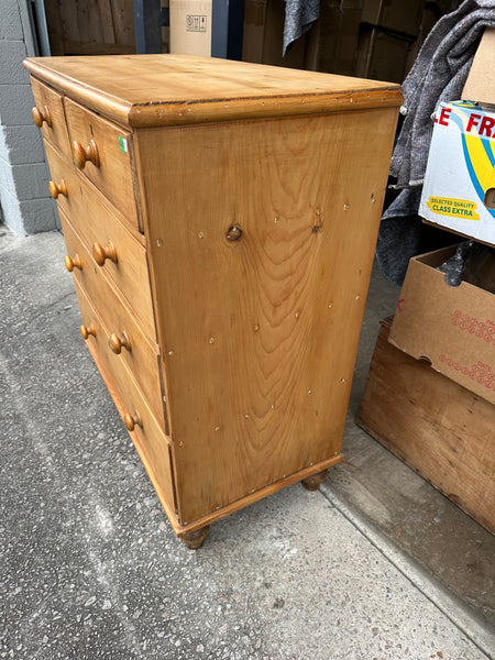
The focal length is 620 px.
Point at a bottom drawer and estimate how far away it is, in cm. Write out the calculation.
Location: (131, 405)
Opposite edges: (74, 282), (175, 510)
Apparent size = sqrt((175 - 74)**2 + (510 - 282)**2) = 249 px
Actual size ~ 68.8 cm
Depth = focal length * actual size / apparent size = 620 * 68.8 / 249 = 171.3 cm
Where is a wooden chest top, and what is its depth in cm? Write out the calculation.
Location: (204, 88)
Opposite edges: (25, 65), (398, 98)
Apparent size = sqrt((398 - 25)**2 + (98 - 65)**2) = 374 px
Actual size ~ 73.2 cm
Depth = focal length * actual size / apparent size = 620 * 73.2 / 374 = 121.3 cm
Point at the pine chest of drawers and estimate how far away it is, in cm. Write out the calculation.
Location: (220, 260)
Opposite edges: (190, 58), (250, 501)
Apparent size = sqrt((250 - 190)**2 + (501 - 58)**2) = 447 px
Actual size ~ 96.5 cm
Depth = focal length * actual size / apparent size = 620 * 96.5 / 447 = 133.8 cm
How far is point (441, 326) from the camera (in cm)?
164.5
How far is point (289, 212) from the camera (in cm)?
127.6
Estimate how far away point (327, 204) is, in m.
1.312
